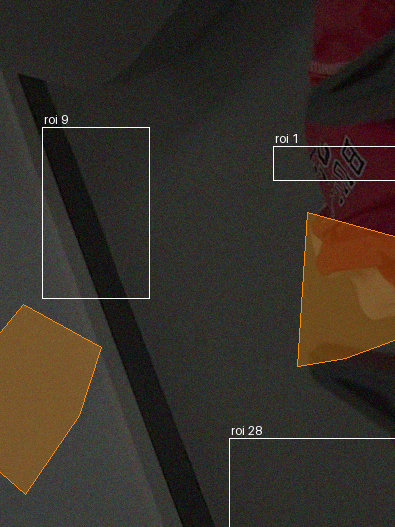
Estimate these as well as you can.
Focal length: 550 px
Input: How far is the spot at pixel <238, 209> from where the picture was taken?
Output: 0.591 m
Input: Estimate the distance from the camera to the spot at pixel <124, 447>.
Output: 0.619 m
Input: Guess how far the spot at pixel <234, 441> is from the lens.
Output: 0.605 m
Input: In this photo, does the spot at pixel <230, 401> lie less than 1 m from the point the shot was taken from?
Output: yes
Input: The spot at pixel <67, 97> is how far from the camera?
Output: 0.801 m
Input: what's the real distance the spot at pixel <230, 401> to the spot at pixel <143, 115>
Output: 0.363 m
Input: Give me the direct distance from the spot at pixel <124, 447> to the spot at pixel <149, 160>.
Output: 0.338 m
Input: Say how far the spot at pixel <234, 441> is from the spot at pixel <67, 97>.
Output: 0.524 m
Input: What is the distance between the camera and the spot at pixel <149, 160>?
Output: 0.690 m
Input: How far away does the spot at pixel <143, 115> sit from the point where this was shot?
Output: 0.694 m
